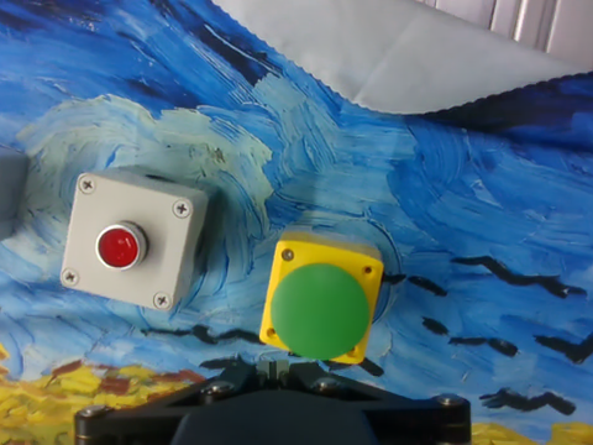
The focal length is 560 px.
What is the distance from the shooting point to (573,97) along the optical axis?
0.367 metres

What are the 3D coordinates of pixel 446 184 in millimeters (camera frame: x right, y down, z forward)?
(106, -27, 399)

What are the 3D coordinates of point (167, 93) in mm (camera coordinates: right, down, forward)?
(-93, -93, 401)

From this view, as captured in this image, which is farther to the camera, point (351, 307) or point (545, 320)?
point (545, 320)

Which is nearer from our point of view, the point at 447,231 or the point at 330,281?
the point at 330,281

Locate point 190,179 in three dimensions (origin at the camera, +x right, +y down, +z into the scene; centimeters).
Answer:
(-7.8, -3.2, 41.1)

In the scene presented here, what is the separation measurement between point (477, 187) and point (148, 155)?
23.8 centimetres

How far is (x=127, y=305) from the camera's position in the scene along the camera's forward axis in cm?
42.4

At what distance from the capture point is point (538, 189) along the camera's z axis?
0.396 m

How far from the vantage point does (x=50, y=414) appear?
449mm

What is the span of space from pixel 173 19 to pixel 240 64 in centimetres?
5.7

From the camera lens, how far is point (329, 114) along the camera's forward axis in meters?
0.397

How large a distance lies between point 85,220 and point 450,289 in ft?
0.841

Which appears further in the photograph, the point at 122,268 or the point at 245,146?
the point at 245,146

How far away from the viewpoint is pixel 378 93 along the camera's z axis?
15.28 inches

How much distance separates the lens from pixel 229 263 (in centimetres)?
41.7

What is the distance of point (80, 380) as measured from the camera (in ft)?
1.450

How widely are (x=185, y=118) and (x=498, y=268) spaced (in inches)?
9.87

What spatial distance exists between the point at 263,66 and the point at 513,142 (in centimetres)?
18.2

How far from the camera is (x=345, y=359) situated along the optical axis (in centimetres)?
35.4

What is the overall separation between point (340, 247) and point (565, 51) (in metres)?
0.204
